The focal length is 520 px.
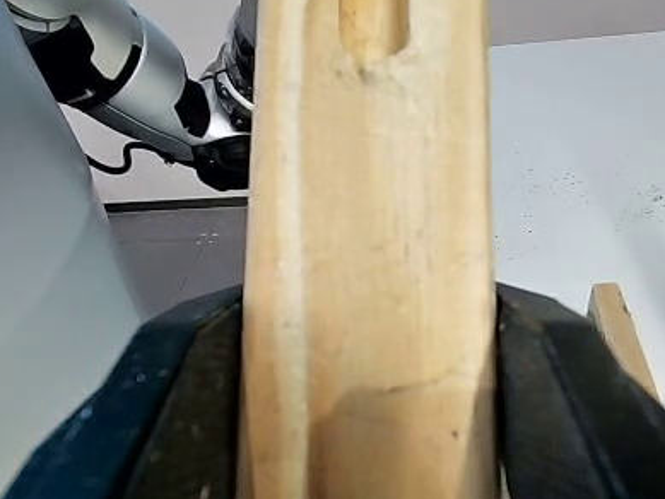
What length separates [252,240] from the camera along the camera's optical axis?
0.285ft

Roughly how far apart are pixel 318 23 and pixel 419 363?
59 millimetres

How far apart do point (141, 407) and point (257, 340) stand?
0.073 feet

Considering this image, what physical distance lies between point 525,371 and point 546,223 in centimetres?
43.9

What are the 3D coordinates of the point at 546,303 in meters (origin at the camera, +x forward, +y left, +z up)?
(0.079, -0.034, -0.009)

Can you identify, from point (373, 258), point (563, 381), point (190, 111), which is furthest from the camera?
point (190, 111)

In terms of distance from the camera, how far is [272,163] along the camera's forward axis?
0.285 feet

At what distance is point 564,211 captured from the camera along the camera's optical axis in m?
0.48

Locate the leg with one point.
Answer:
(364,170)

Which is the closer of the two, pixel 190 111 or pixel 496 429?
pixel 496 429

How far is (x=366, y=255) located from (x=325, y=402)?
0.91 inches

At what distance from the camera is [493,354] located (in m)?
0.08

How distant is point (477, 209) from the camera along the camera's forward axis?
0.268ft

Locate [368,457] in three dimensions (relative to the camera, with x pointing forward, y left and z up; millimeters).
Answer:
(75, -5, -31)

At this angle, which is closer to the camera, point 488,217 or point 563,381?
point 563,381

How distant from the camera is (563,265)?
0.42m

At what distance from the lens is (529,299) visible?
81mm

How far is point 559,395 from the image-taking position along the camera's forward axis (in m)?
0.06
